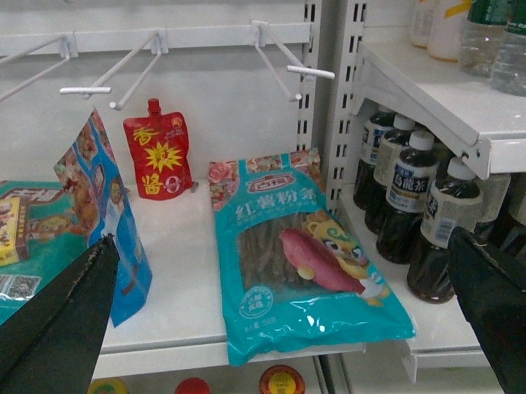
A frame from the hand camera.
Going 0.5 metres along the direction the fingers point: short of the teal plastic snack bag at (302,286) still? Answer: no
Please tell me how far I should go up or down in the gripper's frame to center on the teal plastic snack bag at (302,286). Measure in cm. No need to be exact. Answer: 29 down
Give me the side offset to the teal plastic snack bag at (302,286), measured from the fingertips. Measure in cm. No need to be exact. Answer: 6 right
